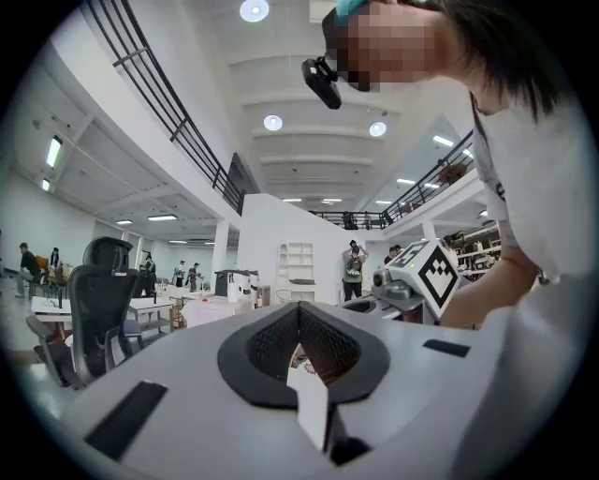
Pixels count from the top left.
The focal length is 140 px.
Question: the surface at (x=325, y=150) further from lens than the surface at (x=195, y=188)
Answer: yep

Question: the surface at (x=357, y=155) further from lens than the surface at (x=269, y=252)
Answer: yep

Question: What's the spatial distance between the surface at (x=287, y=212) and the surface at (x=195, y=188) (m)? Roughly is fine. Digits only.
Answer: 2.5

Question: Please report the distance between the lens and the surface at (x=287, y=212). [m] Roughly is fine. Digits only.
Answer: 4.0

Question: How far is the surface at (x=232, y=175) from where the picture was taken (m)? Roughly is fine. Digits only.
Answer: 4.4

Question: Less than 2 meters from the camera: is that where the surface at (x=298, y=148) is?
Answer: nope

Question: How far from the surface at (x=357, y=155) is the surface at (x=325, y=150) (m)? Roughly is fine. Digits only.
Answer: 1.3

